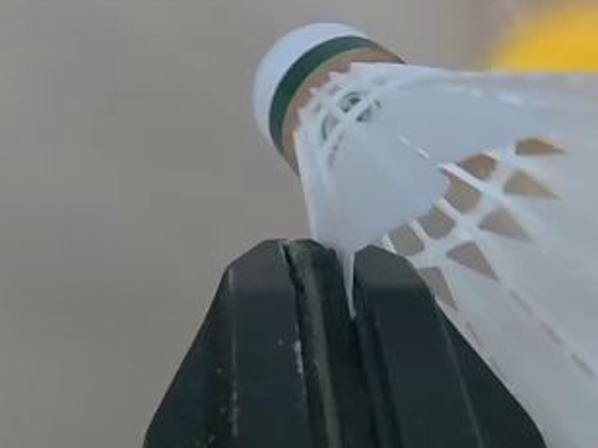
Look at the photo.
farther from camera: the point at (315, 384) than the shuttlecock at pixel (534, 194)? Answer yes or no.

No.

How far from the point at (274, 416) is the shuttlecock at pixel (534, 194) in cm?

7.1

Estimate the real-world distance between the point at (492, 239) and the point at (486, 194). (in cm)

0.7

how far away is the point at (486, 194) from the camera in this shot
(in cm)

12.1

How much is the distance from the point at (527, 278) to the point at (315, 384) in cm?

6.3

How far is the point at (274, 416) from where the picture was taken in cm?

6.2

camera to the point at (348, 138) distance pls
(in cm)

10.3

